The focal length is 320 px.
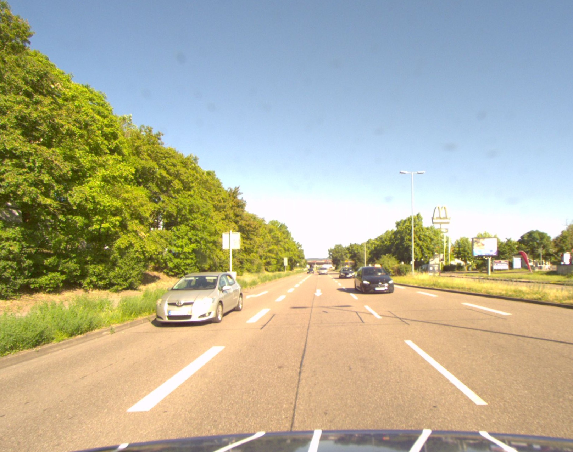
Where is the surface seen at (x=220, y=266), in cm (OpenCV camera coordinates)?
(-684, 439, 3501)

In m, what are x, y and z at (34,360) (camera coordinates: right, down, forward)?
(-4.72, 2.58, 6.35)

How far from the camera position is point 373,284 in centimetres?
1742

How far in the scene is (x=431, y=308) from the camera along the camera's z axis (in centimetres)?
1123

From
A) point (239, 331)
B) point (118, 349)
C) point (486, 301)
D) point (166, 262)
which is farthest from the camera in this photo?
point (166, 262)

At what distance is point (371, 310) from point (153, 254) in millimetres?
12579

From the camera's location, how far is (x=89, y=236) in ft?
49.1

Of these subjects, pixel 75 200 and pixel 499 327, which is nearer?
pixel 499 327

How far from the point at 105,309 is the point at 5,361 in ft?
13.9

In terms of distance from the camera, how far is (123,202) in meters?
17.2

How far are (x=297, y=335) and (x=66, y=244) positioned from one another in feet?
36.7

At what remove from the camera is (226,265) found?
35.5 m

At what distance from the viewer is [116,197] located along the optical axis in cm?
1708

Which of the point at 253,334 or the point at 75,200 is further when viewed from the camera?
the point at 75,200

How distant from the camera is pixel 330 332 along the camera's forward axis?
7.86 m

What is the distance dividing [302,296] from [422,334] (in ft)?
36.7

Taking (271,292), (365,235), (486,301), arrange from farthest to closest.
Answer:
(365,235)
(271,292)
(486,301)

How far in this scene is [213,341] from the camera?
24.9 feet

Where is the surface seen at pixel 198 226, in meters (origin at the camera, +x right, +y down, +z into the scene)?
(-6.45, 0.18, 25.40)

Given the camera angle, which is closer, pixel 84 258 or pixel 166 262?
pixel 84 258

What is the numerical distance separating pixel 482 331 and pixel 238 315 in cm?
809

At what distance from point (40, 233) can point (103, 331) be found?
6.18 meters

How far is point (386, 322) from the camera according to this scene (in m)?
8.92
